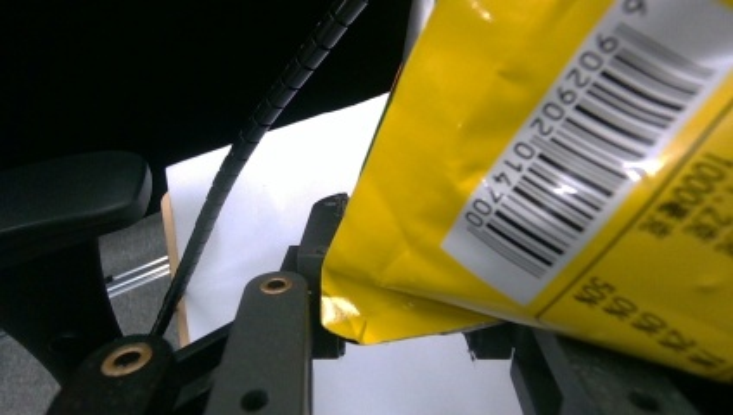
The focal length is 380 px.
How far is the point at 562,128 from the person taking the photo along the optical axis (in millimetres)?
49

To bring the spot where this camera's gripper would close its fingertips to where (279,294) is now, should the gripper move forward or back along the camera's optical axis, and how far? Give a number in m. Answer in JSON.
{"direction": "back", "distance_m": 0.039}

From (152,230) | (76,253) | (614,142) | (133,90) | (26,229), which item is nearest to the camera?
(614,142)

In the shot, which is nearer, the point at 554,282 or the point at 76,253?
the point at 554,282

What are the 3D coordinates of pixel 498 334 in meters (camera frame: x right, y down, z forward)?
(0.028, 0.027, 0.079)

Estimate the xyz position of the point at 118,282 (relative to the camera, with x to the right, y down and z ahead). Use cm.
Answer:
(-79.1, 24.2, 119.4)

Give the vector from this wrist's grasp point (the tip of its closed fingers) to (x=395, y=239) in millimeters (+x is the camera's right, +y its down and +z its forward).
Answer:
(-4, -1, -48)

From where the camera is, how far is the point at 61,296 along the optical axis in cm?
29.6

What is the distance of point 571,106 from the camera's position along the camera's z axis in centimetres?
4.8

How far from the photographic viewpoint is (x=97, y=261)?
12.08 inches

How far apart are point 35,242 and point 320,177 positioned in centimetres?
21.0

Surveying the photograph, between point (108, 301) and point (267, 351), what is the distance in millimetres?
352

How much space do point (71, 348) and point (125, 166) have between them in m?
0.176

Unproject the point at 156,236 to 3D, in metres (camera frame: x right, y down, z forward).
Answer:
(-0.743, 0.103, 1.328)

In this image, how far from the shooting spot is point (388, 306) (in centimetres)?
7.2

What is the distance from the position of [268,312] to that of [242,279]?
22.1cm

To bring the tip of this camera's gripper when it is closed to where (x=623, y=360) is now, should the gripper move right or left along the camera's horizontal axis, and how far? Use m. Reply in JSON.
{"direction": "right", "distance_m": 0.031}

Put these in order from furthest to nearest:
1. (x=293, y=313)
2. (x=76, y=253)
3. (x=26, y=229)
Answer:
(x=76, y=253), (x=26, y=229), (x=293, y=313)

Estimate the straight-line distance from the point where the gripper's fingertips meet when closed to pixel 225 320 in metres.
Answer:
0.186

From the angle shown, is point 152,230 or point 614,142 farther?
point 152,230

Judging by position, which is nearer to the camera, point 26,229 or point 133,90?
point 26,229

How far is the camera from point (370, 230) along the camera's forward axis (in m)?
0.067

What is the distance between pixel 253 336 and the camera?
0.062 meters

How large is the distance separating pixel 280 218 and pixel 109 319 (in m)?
0.186

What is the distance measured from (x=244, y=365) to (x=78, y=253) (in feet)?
1.016

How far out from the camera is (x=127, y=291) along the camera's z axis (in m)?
1.179

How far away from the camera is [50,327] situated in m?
0.305
